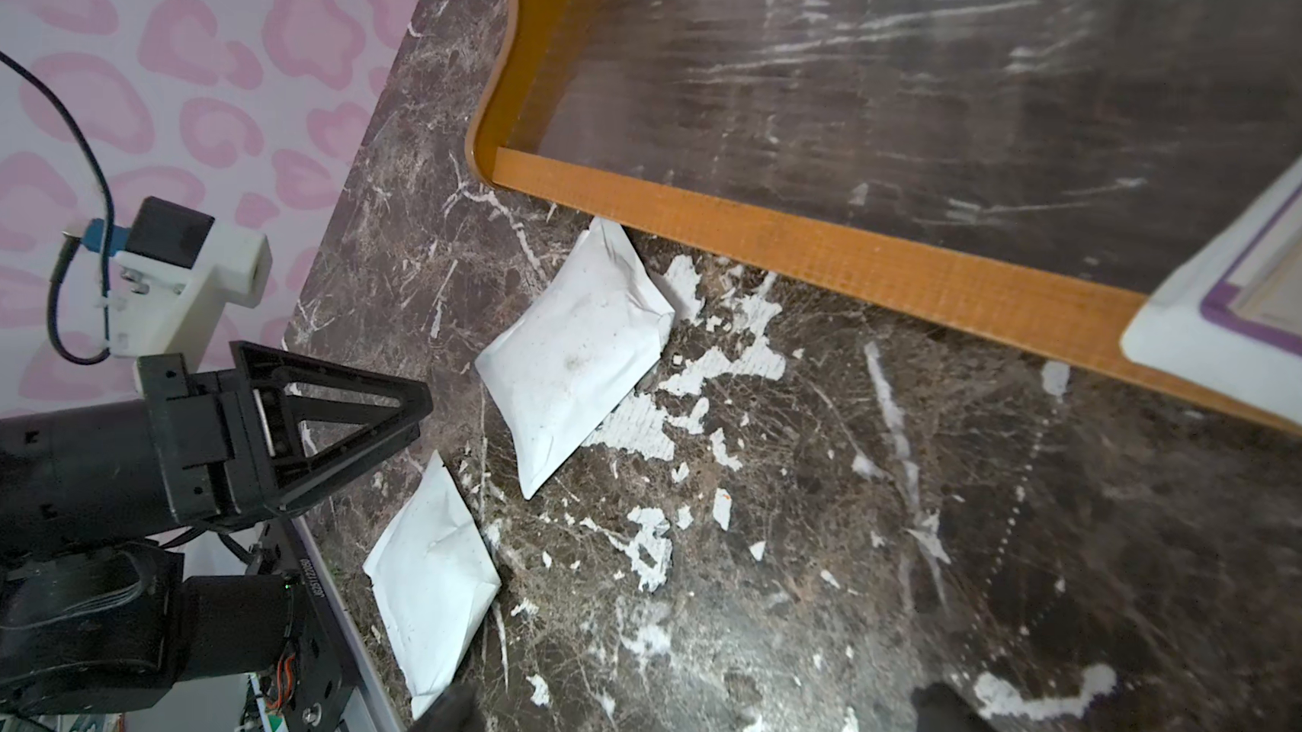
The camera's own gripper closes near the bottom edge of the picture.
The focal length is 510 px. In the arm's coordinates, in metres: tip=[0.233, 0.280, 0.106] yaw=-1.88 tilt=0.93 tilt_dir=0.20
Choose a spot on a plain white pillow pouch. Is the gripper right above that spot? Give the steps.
Plain white pillow pouch: at (575, 353)
Going straight down, the gripper lands at: (854, 664)
Error right in the image ≈ -0.121 m
Error up in the image ≈ 0.127 m
Image right, in the arm's axes = (cos(yaw), sin(yaw)) = (cos(-1.88), sin(-1.88)) = (-0.304, -0.953)
Image up, in the arm's axes = (-sin(yaw), cos(yaw)) = (0.953, -0.304)
Move = error right × image right + error up × image up = -0.121 × (-0.304, -0.953) + 0.127 × (0.953, -0.304) = (0.158, 0.077) m
Target = tip + move = (0.233, 0.280) + (0.158, 0.077) = (0.391, 0.357) m
Distance to move = √(0.158² + 0.077²) = 0.176 m
Lined up (within 0.02 m)? 0.176 ≥ 0.02, so no
